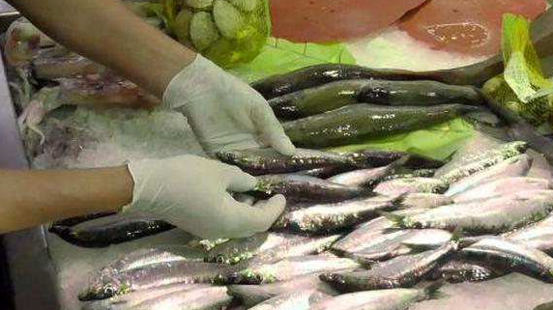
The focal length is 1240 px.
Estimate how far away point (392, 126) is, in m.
1.36
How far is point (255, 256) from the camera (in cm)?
116.5
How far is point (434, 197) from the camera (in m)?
1.24
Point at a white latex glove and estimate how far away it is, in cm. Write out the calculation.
Position in the image: (199, 197)
Opposite edges: (130, 173), (277, 216)
Size in the image = sqrt((277 - 130)^2 + (216 - 173)^2) = 153 px
True size ≈ 14.4 cm
Distance from the camera = focal length * true size / size in the image = 1240 * 14.4 / 153 = 116.7 cm
